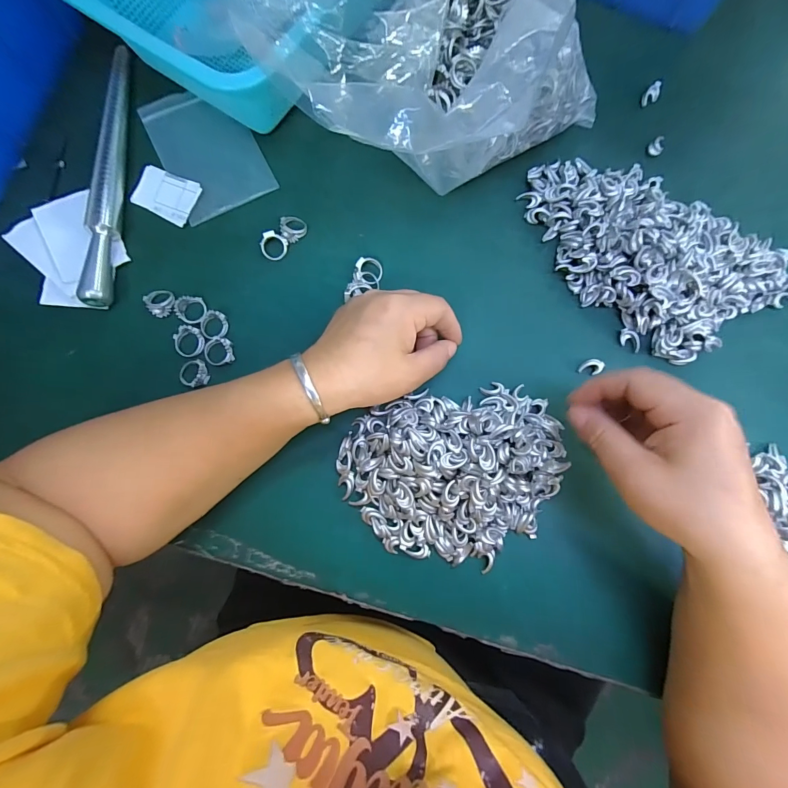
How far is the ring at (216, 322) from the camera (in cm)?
29.6
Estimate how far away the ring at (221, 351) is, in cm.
29.4
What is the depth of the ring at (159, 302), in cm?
29.8
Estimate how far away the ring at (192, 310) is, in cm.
29.9
